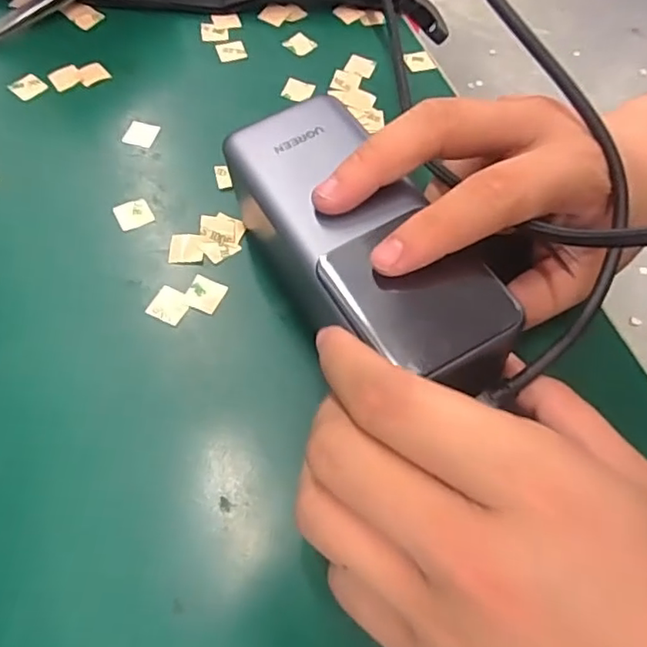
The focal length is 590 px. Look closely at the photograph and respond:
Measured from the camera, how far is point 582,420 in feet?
0.637

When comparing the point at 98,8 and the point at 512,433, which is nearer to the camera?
the point at 512,433

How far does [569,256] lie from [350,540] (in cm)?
14.8

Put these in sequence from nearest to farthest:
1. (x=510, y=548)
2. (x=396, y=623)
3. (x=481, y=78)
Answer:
(x=510, y=548)
(x=396, y=623)
(x=481, y=78)

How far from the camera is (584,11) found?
5.363 ft

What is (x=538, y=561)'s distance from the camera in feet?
0.456

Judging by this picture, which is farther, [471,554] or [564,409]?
[564,409]

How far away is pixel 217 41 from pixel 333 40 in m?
0.068

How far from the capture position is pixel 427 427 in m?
0.150

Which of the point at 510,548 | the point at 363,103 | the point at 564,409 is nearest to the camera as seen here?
the point at 510,548

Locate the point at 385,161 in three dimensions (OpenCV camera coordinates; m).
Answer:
(0.021, -0.055, 0.199)

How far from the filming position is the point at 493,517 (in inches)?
5.60

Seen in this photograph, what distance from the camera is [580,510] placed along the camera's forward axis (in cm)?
14.0

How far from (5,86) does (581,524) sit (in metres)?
0.330

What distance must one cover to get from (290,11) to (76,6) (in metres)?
0.125

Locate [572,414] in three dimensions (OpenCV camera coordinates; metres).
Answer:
(0.082, 0.030, 0.196)

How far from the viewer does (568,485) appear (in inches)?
5.57

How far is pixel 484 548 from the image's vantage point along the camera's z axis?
0.142 meters

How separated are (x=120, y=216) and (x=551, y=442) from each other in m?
0.206

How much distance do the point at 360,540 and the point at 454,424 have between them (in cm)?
4.1

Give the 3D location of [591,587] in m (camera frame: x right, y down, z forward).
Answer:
(0.061, 0.060, 0.138)

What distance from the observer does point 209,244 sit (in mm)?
263

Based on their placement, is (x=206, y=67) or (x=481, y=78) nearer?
(x=206, y=67)
